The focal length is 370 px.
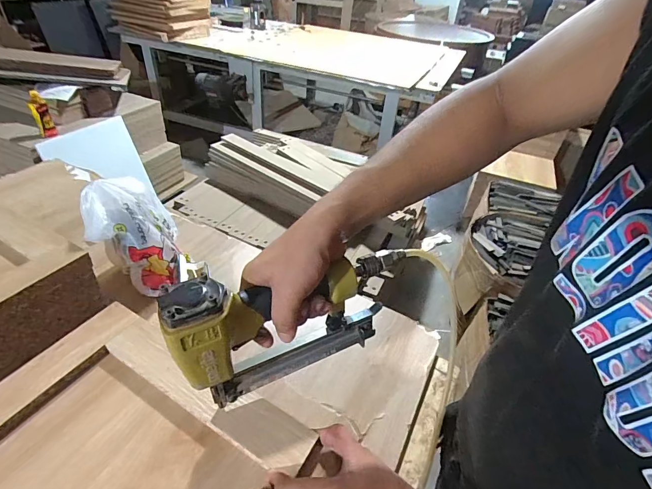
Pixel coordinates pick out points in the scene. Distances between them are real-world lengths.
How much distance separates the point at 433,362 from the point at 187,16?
2.51m

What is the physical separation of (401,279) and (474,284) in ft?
1.68

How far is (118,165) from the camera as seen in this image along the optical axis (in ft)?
6.19

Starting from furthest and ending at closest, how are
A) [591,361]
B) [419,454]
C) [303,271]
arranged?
[419,454] > [303,271] > [591,361]

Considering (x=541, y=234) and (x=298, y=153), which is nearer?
(x=541, y=234)

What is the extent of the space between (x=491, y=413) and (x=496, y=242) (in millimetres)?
1275

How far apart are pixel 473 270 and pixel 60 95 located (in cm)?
192.5

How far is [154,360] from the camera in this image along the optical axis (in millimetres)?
470

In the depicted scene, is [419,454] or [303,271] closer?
[303,271]

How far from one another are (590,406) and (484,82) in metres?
0.31

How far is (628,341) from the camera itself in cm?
23.6

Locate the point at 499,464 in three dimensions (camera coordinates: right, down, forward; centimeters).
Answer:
(16.5, 20.8, 35.9)

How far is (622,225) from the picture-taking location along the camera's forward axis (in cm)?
22.8

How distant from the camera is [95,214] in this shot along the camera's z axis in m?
0.62

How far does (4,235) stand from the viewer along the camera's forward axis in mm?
613

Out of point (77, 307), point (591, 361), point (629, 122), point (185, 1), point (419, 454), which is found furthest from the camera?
point (185, 1)

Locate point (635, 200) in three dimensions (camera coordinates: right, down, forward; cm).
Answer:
(17.9, -2.6, 21.8)

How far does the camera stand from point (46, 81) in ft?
5.20

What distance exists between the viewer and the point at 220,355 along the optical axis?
34.9 centimetres

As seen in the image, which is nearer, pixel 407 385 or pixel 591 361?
pixel 591 361

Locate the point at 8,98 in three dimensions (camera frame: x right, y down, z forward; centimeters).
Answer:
(-155.2, -71.3, 175.0)

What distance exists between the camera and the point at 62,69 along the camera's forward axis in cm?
159.0

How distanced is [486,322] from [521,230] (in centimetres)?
50.7
